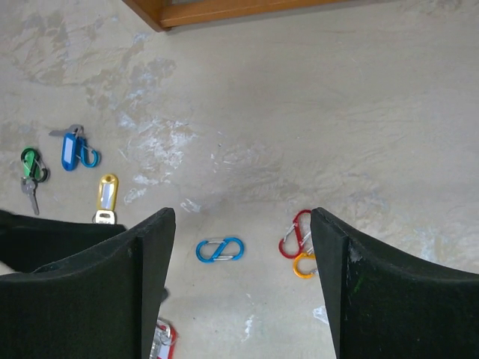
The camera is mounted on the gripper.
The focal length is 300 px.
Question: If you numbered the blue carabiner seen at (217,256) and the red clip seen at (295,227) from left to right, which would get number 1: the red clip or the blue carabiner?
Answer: the blue carabiner

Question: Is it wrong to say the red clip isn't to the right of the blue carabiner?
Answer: yes

